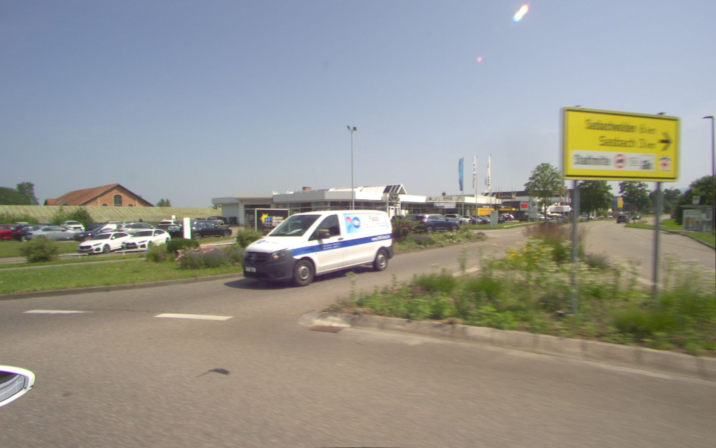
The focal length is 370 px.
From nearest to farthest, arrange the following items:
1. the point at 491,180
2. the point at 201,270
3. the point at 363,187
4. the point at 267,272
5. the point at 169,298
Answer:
1. the point at 169,298
2. the point at 267,272
3. the point at 201,270
4. the point at 491,180
5. the point at 363,187

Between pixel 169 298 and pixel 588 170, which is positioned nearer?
pixel 588 170

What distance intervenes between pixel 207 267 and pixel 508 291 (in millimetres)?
9570

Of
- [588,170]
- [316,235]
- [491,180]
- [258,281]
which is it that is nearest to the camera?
[588,170]

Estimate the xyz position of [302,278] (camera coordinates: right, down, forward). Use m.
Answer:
(-1.38, 1.13, 9.09)

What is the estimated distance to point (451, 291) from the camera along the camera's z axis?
23.7 feet

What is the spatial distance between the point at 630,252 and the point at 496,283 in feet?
46.2

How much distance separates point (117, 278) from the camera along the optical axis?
10.3 meters

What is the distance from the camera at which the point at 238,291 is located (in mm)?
8622

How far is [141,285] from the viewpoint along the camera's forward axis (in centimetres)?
963

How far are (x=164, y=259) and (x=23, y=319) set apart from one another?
30.1 ft

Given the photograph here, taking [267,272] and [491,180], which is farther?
[491,180]

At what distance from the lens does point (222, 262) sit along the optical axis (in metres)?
12.6

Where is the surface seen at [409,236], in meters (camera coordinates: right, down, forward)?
(2.70, 0.26, 19.49)

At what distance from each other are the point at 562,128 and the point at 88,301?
9.57 metres

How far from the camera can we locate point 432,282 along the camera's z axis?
23.5 feet

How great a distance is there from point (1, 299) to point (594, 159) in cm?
1215

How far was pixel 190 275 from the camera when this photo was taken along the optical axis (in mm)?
10571

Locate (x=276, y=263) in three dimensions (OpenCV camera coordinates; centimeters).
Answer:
(-196, 74, 882)

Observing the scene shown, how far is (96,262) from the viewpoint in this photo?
16.7 meters

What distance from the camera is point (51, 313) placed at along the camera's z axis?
671 centimetres

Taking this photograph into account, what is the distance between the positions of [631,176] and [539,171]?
74175 millimetres

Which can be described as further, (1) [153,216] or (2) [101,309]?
(1) [153,216]
